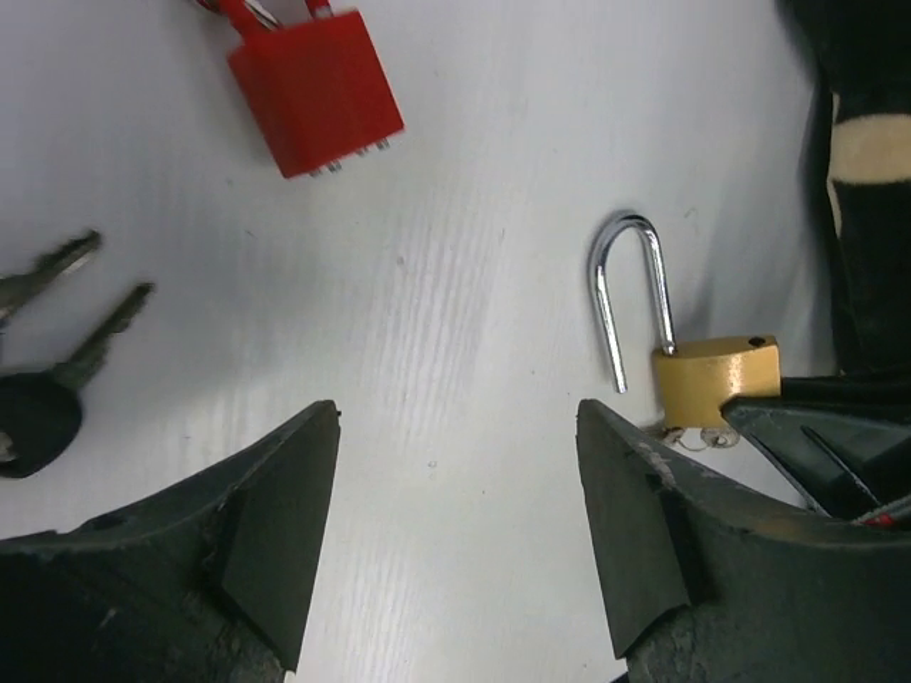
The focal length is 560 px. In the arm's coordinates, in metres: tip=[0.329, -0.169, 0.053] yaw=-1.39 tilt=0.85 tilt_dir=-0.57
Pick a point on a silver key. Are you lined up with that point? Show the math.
Silver key: pixel (74, 373)
Where the gripper would land if it went straight down: (372, 367)
Error right in the image ≈ -0.079 m
Error up in the image ≈ 0.017 m
Image right, in the arm's axes = (cos(yaw), sin(yaw)) = (cos(-1.39), sin(-1.39)) = (0.180, -0.984)
Image up, in the arm's axes = (-sin(yaw), cos(yaw)) = (0.984, 0.180)
Move = error right · image right + error up · image up = -0.079 · (0.180, -0.984) + 0.017 · (0.984, 0.180) = (0.003, 0.081) m
Goal = tip + move = (0.329, -0.169) + (0.003, 0.081) = (0.332, -0.088) m
Distance to move = √(0.003² + 0.081²) = 0.081 m
Lined up (within 0.02 m)? 0.081 ≥ 0.02, so no
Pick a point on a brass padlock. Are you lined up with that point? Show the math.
Brass padlock: pixel (703, 373)
Where the gripper would land if it went straight down: (372, 367)
Error right in the image ≈ 0.172 m
Error up in the image ≈ -0.037 m
Image right, in the arm's axes = (cos(yaw), sin(yaw)) = (cos(-1.39), sin(-1.39)) = (0.180, -0.984)
Image up, in the arm's axes = (-sin(yaw), cos(yaw)) = (0.984, 0.180)
Move = error right · image right + error up · image up = 0.172 · (0.180, -0.984) + (-0.037) · (0.984, 0.180) = (-0.005, -0.176) m
Goal = tip + move = (0.329, -0.169) + (-0.005, -0.176) = (0.324, -0.345) m
Distance to move = √((-0.005)² + (-0.176)²) = 0.176 m
Lined up (within 0.02 m)? 0.176 ≥ 0.02, so no
